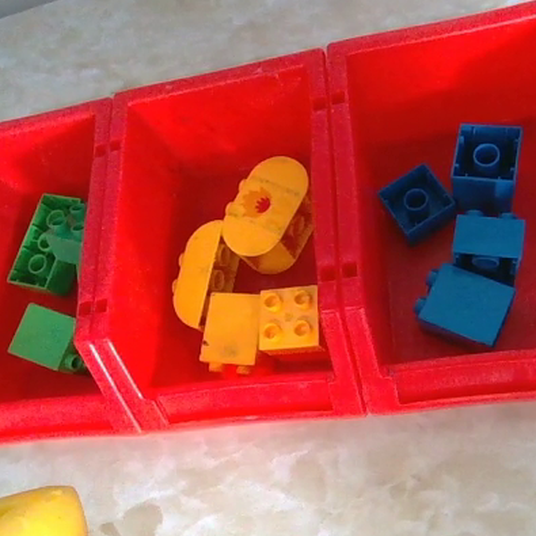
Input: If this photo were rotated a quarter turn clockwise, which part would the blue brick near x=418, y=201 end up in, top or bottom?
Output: Bottom
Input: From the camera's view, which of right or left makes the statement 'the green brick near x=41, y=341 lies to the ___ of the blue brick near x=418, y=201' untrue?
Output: Right
